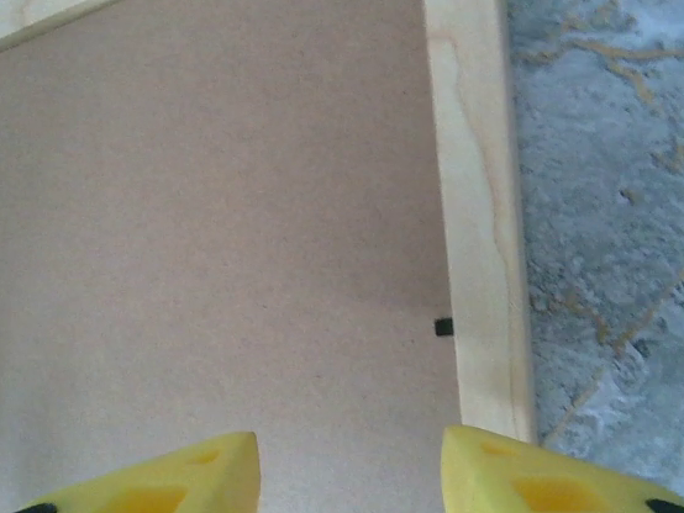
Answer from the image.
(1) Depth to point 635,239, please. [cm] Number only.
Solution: 10.3
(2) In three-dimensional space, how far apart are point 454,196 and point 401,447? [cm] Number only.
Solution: 7.1
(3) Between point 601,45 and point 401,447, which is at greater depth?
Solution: point 401,447
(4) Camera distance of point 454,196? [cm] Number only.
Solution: 11.9
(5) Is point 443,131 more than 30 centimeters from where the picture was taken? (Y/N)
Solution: N
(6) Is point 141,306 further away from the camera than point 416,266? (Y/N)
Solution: Y
